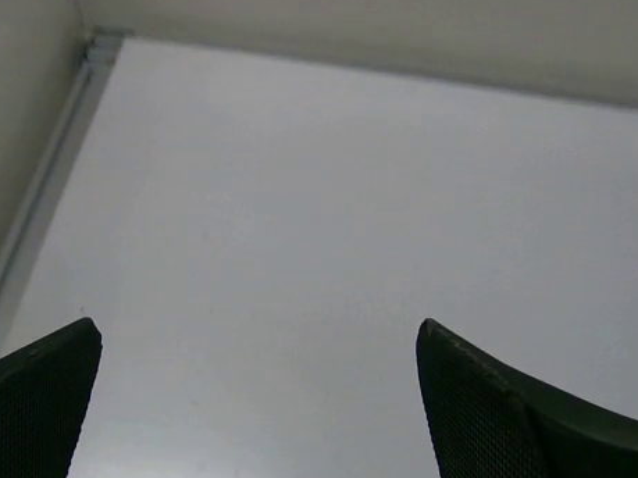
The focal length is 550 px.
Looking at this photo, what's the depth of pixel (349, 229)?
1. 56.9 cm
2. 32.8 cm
1
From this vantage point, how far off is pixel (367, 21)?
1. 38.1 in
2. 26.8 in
2
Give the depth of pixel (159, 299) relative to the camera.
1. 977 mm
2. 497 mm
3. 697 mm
2
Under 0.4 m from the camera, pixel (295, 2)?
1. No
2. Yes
1
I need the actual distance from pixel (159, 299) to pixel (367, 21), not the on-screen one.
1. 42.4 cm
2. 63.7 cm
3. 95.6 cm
1
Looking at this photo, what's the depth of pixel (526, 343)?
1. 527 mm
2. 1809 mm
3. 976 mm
1
